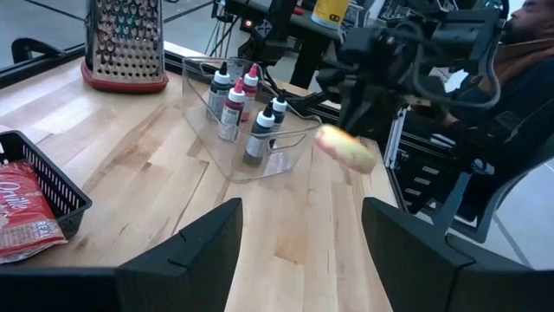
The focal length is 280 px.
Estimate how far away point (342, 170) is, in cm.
58.2
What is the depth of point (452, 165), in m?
0.752
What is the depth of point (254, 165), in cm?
45.9
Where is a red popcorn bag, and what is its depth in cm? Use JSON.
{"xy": [31, 233], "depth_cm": 22.5}
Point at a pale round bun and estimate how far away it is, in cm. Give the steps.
Pixel: (339, 144)
Opposite edges: (318, 132), (373, 166)
Span in pixels = sqrt((373 - 318)^2 + (166 - 132)^2) = 65 px
Actual span ≈ 7.9 cm
Depth = focal length * actual span / span in pixels = 280 * 7.9 / 65 = 34.0 cm
